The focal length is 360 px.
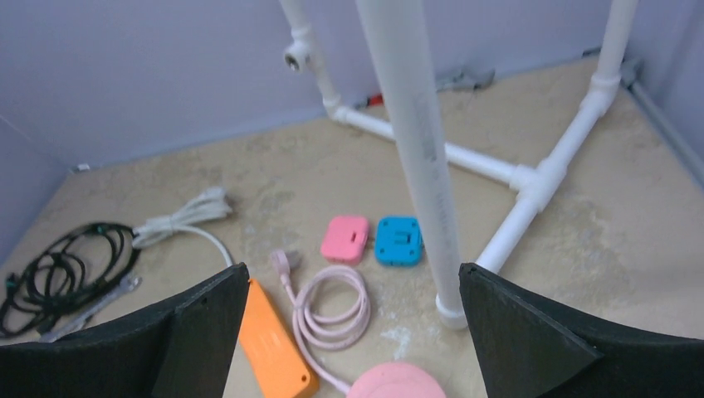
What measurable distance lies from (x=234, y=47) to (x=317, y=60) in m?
0.169

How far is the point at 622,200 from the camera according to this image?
0.414 metres

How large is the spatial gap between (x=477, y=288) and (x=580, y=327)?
49 millimetres

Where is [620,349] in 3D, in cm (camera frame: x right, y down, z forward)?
(4.3, 2.4, 5.8)

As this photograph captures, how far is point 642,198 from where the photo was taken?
40.9 centimetres

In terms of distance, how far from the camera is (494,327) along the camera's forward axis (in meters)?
0.111

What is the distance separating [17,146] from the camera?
76.7 centimetres

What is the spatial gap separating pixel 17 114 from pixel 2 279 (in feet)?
1.123

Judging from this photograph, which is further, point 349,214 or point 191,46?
point 191,46

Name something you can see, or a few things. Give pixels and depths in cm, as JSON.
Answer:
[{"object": "long orange power strip", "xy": [269, 348], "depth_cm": 38.9}]

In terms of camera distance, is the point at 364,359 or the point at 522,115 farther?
the point at 522,115

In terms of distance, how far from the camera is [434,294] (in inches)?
16.07

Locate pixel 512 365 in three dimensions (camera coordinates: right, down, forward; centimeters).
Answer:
(4.2, 4.4, 9.8)

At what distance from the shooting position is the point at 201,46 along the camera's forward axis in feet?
2.014

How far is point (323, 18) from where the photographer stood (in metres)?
0.576

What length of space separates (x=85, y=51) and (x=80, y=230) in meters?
0.316

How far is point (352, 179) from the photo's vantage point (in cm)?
55.7

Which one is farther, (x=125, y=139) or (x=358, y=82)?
(x=125, y=139)
